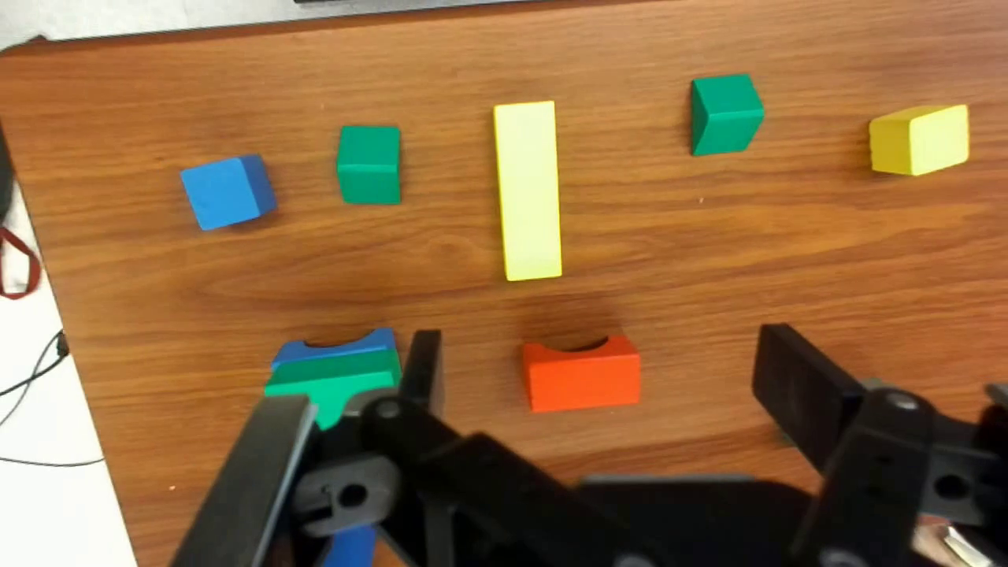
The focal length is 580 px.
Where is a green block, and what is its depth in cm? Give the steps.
Position in the image: (726, 97)
Endpoints: (723, 76), (730, 152)
Size in the image = √((730 - 723)² + (152 - 76)²) = 76 px
True size ≈ 3.9 cm
Distance from the camera = focal length · true size / size in the image = 580 · 3.9 / 76 = 29.8 cm
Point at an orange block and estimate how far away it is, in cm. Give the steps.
Position in the image: (586, 379)
Endpoints: (525, 378), (639, 369)
Size in the image = √((639 - 525)² + (378 - 369)²) = 114 px
True size ≈ 6.4 cm
Distance from the camera = focal length · true size / size in the image = 580 · 6.4 / 114 = 32.6 cm
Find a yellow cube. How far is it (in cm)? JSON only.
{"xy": [918, 135], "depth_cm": 28.6}
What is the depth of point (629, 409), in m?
0.362
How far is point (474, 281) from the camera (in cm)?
32.9
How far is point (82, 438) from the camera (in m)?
1.168
